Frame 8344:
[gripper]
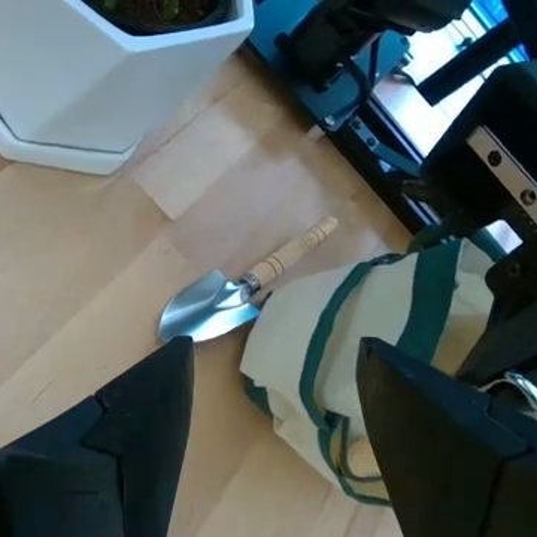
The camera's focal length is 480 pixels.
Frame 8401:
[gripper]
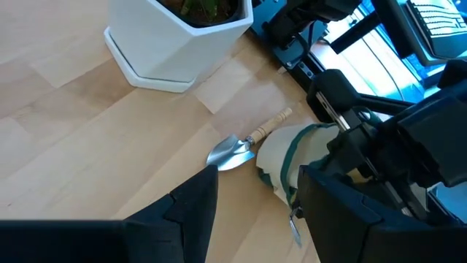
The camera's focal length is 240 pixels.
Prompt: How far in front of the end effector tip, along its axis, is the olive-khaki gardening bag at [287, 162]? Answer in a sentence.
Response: The approach depth from the fingertips to the olive-khaki gardening bag at [287, 162] is about 144 mm.

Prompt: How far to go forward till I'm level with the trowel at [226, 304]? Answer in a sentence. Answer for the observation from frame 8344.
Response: Only counting the approach direction, the trowel at [226, 304] is forward of the fingertip plane by 209 mm.

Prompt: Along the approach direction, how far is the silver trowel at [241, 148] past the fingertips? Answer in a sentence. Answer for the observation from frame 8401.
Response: Counting only the direction the gripper points, the silver trowel at [241, 148] is ahead of the jaw tips by 215 mm.

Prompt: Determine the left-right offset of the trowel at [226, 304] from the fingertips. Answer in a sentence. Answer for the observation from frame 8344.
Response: I need to move sideways to line up with the trowel at [226, 304], and the move is 13 mm to the left.

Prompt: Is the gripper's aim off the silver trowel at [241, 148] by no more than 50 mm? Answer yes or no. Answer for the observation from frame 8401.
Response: no

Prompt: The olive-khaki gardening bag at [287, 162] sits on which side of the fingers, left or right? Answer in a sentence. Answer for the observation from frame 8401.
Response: Aligning the TCP with the olive-khaki gardening bag at [287, 162] requires a shift to the right.

